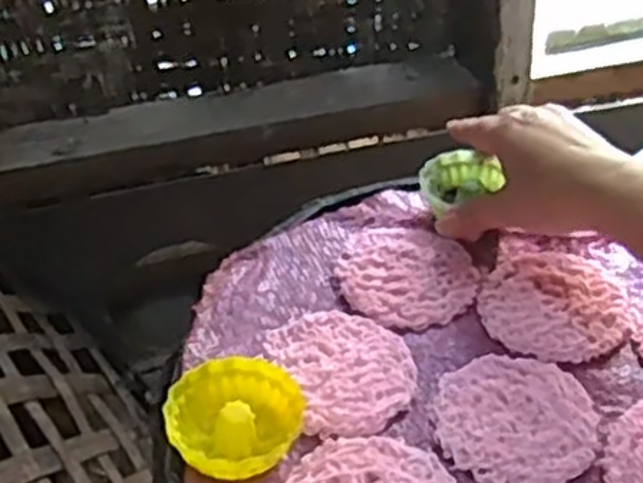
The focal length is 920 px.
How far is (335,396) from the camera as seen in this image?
0.45m

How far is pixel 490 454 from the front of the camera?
42.3cm

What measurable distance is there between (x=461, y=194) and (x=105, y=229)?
37.8 cm

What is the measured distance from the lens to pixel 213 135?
2.766 feet

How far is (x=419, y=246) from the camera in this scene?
1.758 feet

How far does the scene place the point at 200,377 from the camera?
442mm

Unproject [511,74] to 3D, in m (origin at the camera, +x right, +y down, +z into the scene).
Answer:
(0.184, -0.162, 0.874)

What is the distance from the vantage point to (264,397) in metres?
0.44

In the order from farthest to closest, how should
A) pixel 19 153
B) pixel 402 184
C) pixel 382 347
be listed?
pixel 19 153 → pixel 402 184 → pixel 382 347

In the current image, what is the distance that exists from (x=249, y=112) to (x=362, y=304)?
420 mm

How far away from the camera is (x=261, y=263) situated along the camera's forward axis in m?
0.53

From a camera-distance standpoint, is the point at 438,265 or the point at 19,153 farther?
the point at 19,153

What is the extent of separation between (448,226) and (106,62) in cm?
47.7

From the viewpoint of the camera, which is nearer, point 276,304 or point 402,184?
point 276,304

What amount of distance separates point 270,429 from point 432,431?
7.7cm

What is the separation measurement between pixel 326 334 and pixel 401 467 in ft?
0.30

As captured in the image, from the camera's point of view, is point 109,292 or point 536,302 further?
point 109,292

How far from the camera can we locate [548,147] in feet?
1.49

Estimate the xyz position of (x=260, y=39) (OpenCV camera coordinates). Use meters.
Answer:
(-0.060, -0.200, 0.910)

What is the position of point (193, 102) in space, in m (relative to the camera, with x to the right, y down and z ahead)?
(-0.125, -0.136, 0.908)

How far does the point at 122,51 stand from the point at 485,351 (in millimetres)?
540

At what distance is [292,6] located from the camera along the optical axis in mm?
898

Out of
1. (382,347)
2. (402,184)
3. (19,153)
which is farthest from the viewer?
(19,153)
